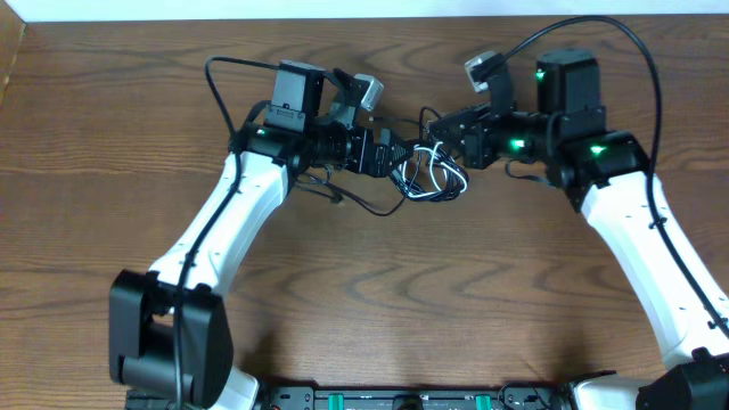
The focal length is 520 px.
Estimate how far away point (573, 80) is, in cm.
53.2
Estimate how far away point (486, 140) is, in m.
0.635
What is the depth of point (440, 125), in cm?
70.5
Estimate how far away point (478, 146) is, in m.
0.626
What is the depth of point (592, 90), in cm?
54.0
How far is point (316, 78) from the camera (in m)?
0.625
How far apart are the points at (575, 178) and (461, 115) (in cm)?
18.4
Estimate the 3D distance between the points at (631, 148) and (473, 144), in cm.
19.5
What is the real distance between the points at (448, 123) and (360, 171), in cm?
13.3
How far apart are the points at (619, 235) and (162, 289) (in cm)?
41.6
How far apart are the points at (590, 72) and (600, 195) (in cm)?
13.1
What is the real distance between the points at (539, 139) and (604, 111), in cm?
7.5
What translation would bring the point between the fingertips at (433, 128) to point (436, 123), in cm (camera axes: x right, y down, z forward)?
0.3, -0.4, -1.2
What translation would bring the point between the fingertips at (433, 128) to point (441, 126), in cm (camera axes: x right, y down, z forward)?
0.9, 0.1, -1.6
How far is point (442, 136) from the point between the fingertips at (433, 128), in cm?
2.1
